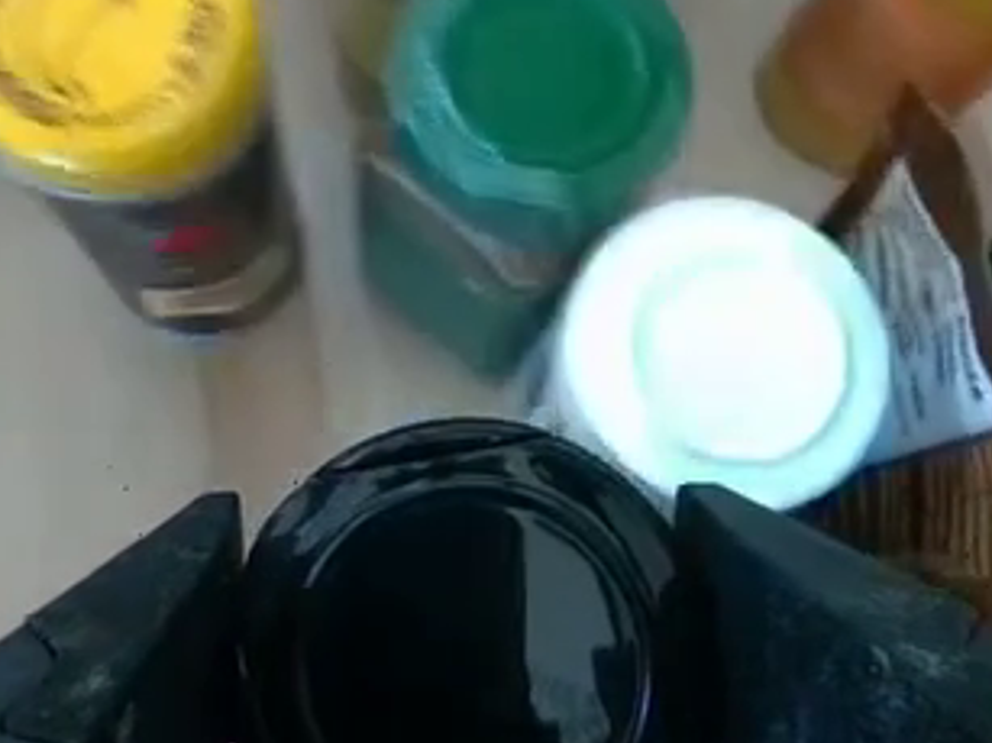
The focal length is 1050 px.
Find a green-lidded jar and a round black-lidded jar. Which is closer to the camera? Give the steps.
Green-lidded jar: at (534, 85), depth: about 15.6 cm
Round black-lidded jar: at (450, 667), depth: about 9.0 cm
Compare the depths: 9.0 < 15.6
Closer to the camera: round black-lidded jar
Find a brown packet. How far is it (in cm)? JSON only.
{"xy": [948, 392], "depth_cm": 15.2}
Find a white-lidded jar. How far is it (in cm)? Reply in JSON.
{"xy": [709, 356], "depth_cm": 14.8}
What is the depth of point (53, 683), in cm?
6.5
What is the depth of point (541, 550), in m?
0.093
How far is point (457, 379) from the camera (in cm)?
25.5
